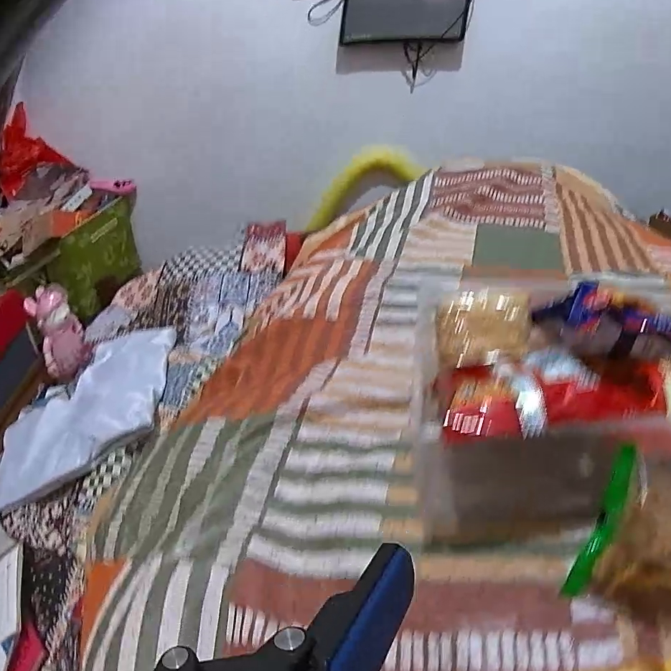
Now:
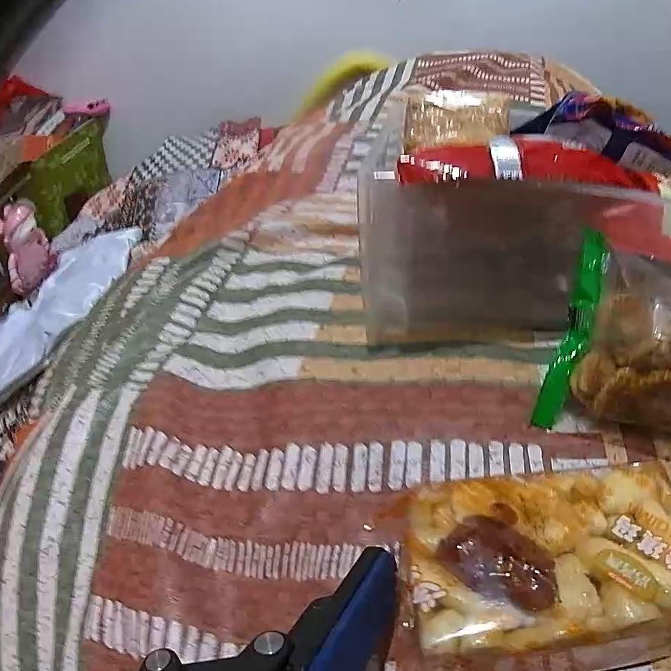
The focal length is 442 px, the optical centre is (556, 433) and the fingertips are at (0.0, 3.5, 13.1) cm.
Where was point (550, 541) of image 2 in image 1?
out of view
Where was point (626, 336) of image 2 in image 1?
[641, 540]
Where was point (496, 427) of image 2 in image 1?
[535, 620]
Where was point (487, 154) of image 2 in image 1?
[515, 411]
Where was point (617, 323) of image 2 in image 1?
[635, 528]
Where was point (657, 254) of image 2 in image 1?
[665, 456]
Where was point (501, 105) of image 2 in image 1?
[521, 304]
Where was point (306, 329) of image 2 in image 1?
[370, 521]
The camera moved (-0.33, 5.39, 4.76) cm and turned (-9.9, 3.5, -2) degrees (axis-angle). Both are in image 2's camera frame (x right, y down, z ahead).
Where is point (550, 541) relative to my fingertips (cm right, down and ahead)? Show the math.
Same point in image 1: out of view, so can't triangulate
Estimated depth ~ 10.1 cm
Right of the camera = (x - centre x) * depth / focal length = (550 - 556) * 10.1 / 442 = -0.1 cm
Down from the camera = (y - centre y) * depth / focal length = (541 - 433) * 10.1 / 442 = 2.5 cm
Offset = (right, down, depth) - fingertips = (-0.1, 2.5, 10.1) - (0.0, 3.5, 13.1) = (-0.1, -1.0, -3.0) cm
If I closed now, would that point be between the fingertips? maybe
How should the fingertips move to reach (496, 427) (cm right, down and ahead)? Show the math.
Same point in image 1: (535, 620)
Lens distortion: too large to triangulate
Estimated depth ~ 15.5 cm
Right of the camera = (x - centre x) * depth / focal length = (496 - 556) * 15.5 / 442 = -2.1 cm
Down from the camera = (y - centre y) * depth / focal length = (427 - 433) * 15.5 / 442 = -0.2 cm
Offset = (right, down, depth) - fingertips = (-2.1, -0.2, 15.5) - (0.0, 3.5, 13.1) = (-2.1, -3.7, 2.4) cm
If I closed now, would that point be between the fingertips? no
